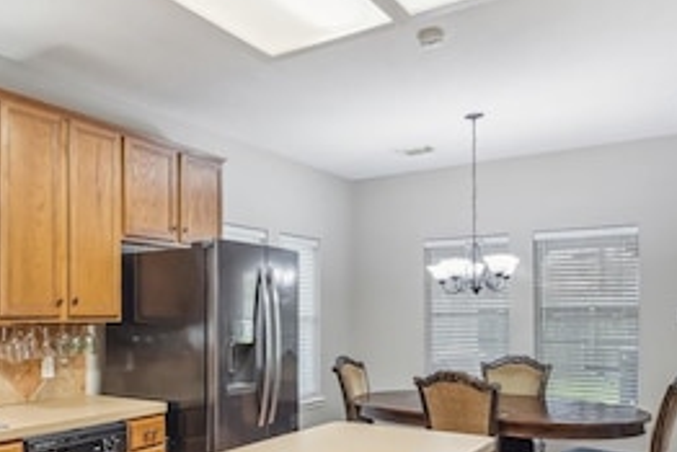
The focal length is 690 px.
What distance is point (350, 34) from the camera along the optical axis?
3040 millimetres

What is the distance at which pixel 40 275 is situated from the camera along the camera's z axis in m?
3.01

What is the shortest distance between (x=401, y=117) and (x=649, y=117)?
168cm

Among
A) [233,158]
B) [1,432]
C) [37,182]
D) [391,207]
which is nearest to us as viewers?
[1,432]

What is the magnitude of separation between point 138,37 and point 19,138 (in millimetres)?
757

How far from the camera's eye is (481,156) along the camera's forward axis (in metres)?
6.34

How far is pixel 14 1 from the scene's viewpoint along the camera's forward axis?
9.07ft

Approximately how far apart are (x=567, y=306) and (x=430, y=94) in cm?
254

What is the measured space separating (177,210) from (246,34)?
4.37 ft

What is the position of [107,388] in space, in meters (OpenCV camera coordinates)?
(-1.29, 0.92, 3.64)

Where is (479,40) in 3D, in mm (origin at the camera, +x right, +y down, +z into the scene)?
(598, -860, 3722)

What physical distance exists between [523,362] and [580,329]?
37.3 inches

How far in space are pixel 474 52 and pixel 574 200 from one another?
8.88ft

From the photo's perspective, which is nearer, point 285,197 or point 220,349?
point 220,349

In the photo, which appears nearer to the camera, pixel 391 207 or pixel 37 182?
pixel 37 182

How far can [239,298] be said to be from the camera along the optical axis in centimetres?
359

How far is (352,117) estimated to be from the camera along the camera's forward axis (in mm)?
4927

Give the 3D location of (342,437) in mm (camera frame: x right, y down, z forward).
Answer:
(-1, 743, 2425)

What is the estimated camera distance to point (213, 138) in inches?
200

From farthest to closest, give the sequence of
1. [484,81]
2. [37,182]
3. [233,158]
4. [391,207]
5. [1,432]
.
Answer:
[391,207]
[233,158]
[484,81]
[37,182]
[1,432]

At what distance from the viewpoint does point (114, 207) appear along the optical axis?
139 inches

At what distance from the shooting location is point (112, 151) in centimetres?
356

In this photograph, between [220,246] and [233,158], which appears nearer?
[220,246]
